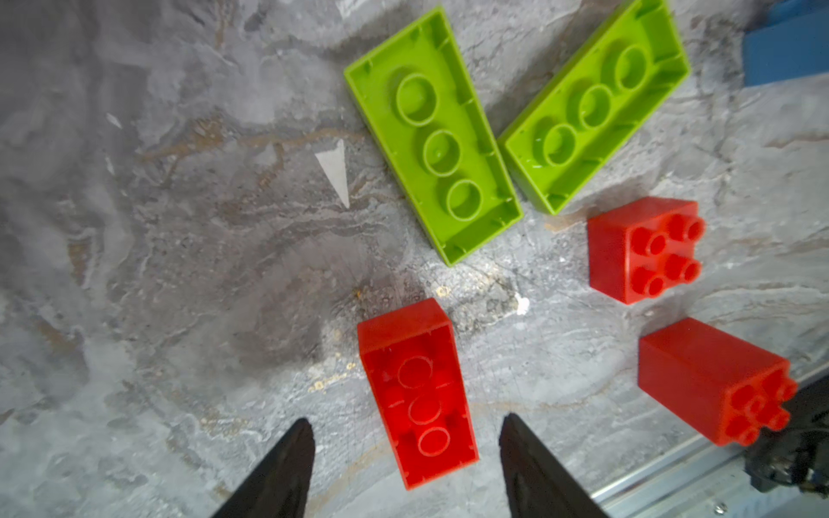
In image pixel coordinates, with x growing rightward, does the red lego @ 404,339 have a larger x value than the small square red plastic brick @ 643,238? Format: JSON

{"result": "no"}

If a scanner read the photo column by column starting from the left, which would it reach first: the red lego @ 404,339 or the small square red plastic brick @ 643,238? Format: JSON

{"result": "the red lego"}

